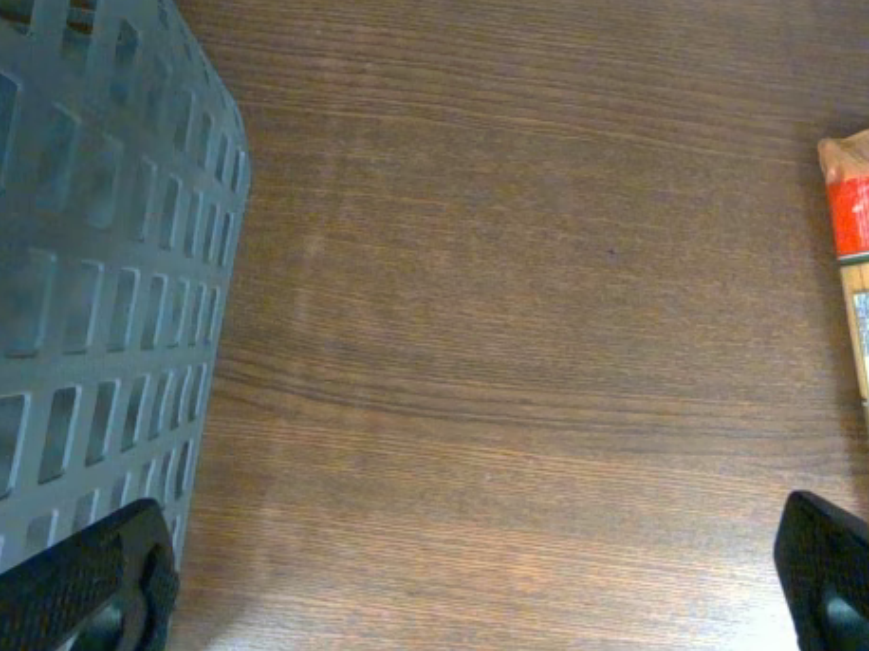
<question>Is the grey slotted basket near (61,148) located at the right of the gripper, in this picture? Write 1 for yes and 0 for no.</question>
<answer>0</answer>
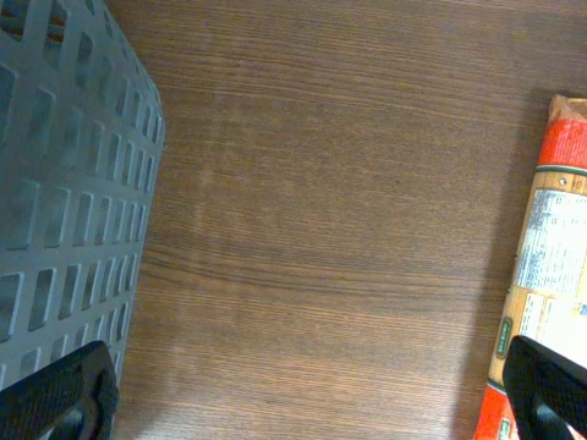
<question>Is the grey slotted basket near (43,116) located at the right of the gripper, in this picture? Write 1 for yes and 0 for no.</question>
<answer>0</answer>
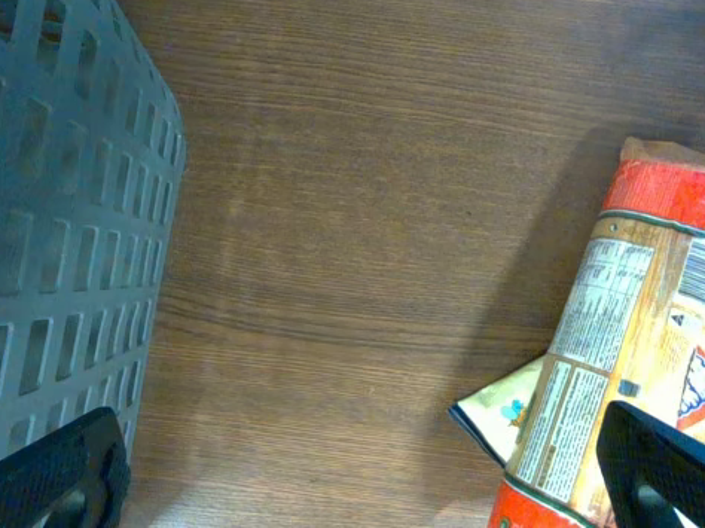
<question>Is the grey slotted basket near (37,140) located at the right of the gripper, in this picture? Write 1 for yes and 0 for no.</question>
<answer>0</answer>
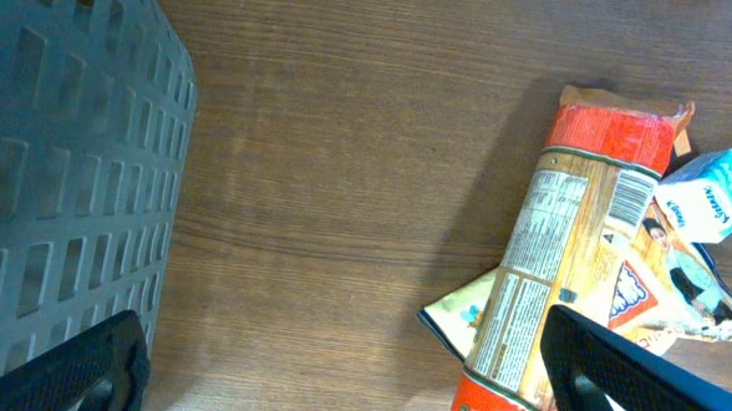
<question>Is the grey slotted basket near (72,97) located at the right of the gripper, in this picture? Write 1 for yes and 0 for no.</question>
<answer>0</answer>
